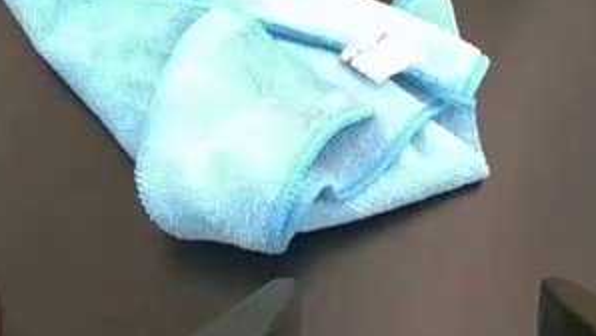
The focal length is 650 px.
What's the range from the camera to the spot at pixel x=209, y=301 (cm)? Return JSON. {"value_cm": 25.1}
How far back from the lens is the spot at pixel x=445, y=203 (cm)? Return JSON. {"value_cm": 27.0}
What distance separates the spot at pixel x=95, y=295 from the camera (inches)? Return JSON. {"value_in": 9.9}
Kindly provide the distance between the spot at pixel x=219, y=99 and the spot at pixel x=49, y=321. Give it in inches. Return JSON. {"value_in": 4.1}
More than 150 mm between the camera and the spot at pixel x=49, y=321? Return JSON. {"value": true}
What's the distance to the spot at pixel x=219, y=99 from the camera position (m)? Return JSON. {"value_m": 0.249}
